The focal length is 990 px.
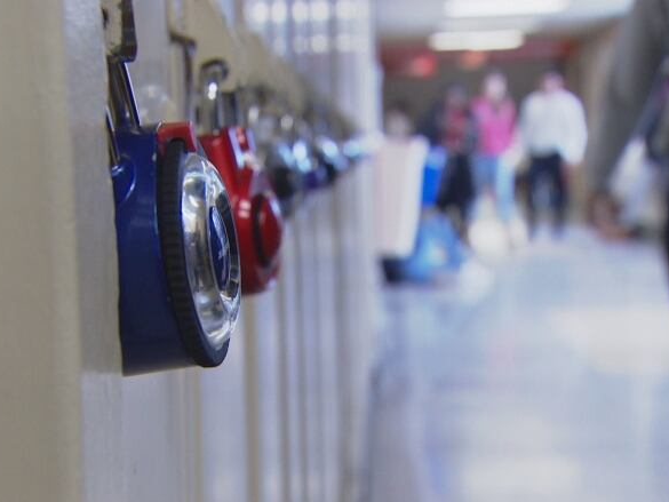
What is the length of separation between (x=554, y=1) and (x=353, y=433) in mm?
9547

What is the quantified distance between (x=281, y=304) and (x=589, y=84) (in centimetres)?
1310

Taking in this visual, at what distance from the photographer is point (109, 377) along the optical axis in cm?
36

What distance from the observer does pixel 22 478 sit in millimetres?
316

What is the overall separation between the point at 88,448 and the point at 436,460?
2.35m

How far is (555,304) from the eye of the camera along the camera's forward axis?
526 cm

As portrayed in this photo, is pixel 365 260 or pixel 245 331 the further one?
pixel 365 260

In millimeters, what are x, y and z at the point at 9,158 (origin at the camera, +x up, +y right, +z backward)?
(28, -99, -306)

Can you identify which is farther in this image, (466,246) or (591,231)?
(591,231)

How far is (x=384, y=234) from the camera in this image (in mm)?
4457

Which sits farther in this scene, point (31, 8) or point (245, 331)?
point (245, 331)

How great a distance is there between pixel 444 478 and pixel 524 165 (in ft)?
30.5

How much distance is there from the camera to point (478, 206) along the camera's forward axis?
1180 cm

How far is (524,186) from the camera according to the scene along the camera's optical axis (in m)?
10.3

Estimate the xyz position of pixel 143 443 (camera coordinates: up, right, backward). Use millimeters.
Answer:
(-88, -88, -457)

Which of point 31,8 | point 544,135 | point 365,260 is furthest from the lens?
point 544,135

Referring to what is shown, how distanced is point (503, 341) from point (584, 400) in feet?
3.54

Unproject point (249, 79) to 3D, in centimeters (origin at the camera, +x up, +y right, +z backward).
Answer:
(12, -6, -71)

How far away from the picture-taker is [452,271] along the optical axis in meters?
6.59

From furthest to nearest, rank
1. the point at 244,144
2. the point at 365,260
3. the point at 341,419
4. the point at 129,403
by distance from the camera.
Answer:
the point at 365,260
the point at 341,419
the point at 244,144
the point at 129,403

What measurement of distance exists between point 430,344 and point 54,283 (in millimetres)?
3958

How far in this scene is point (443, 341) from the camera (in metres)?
4.27

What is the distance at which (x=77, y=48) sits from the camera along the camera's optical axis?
1.07 feet
